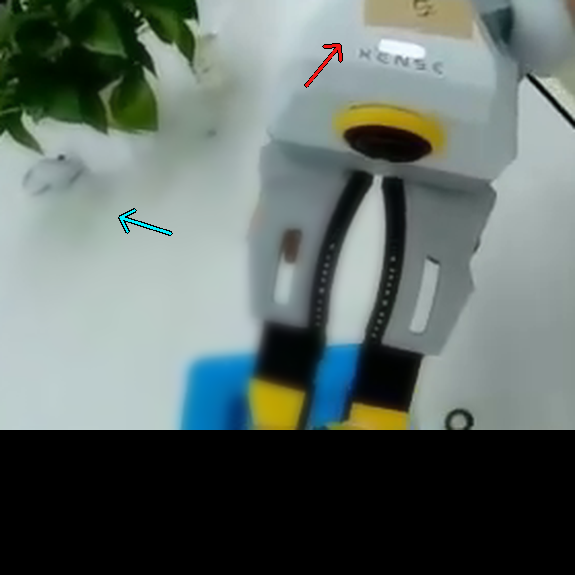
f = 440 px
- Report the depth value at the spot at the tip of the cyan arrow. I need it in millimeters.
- About 509 millimeters.
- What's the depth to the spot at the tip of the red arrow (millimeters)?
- About 92 millimeters.
